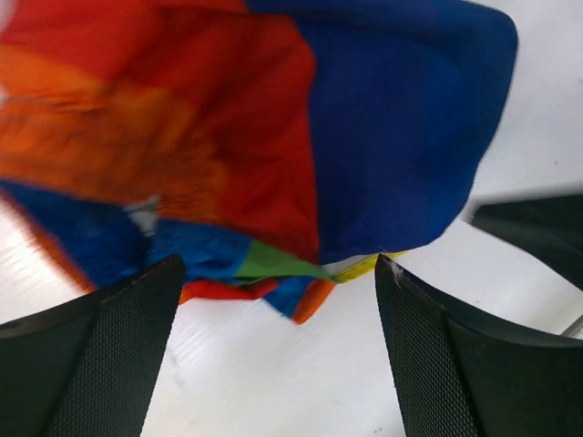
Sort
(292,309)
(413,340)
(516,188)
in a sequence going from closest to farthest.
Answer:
(413,340), (292,309), (516,188)

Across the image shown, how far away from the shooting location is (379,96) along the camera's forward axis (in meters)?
0.240

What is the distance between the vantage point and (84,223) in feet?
0.658

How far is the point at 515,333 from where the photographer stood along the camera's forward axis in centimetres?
7.2

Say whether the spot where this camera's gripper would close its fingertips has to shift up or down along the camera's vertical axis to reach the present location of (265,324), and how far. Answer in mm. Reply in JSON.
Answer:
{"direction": "down", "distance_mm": 64}

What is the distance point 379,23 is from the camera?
0.714ft

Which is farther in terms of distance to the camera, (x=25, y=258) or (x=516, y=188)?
(x=516, y=188)

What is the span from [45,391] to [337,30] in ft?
0.737

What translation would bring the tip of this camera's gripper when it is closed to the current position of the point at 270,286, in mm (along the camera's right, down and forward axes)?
(-9, 28, 99)

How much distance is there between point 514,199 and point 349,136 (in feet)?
0.402

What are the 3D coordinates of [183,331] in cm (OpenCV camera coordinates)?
(-7.9, 8.0, 26.0)

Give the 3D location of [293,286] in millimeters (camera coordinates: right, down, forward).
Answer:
(2, 48, 266)

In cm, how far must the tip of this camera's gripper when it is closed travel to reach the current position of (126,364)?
6.8

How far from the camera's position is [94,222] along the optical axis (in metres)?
0.204

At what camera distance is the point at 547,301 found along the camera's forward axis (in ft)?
1.241

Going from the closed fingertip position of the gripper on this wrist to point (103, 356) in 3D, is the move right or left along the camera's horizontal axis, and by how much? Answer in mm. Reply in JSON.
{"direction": "left", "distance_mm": 41}

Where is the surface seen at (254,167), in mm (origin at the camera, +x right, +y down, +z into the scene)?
(-24, -35, 231)

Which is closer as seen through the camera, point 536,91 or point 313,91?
point 313,91

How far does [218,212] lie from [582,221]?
0.180 m

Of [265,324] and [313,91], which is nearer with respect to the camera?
[313,91]

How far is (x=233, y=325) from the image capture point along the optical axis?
27.1cm

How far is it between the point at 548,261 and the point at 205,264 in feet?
0.574

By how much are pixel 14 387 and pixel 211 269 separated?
0.160 m

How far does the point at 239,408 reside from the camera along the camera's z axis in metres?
0.293

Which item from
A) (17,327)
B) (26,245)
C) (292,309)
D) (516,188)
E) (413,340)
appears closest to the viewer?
(17,327)

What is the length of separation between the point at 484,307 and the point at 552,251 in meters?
0.246

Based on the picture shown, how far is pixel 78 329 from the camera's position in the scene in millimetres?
78
